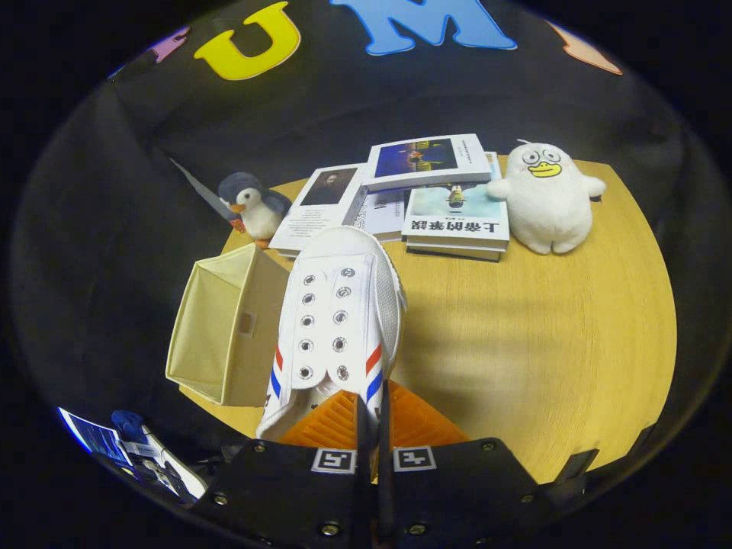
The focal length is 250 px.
Input: Need depth of pixel (221, 368) from the camera. (Unit: inches)
Output: 17.0 inches
Input: Locate a penguin with one point.
Output: (253, 204)
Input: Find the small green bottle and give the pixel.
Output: I'd need a view that shows the small green bottle, and this one doesn't.
Input: At what distance from the camera does pixel (320, 453) appear (inches)?
Output: 2.5 inches
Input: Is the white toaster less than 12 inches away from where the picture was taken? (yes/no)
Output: I don't see a white toaster.
